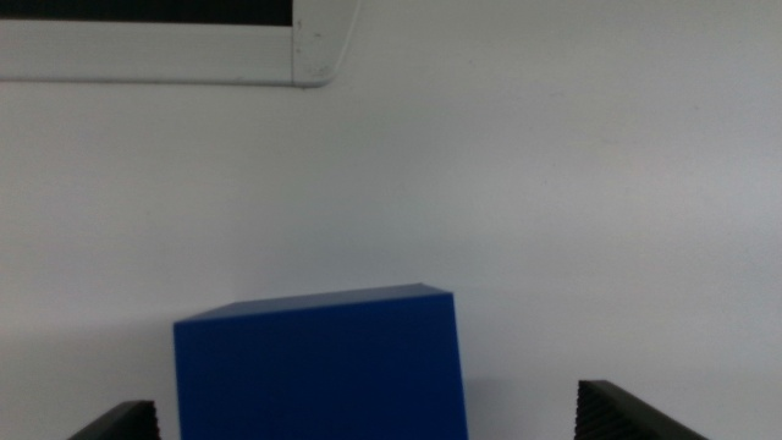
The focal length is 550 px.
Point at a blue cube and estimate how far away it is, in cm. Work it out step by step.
Location: (320, 364)
Endpoints: (175, 362), (460, 362)
Size in the image = 460 - 175 = 285 px
Physical size ~ 5.9 cm
Distance from the camera = focal length * physical size / size in the image = 550 * 5.9 / 285 = 11.4 cm
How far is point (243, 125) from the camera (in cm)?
15.0
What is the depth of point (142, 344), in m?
0.151
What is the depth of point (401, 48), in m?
0.149
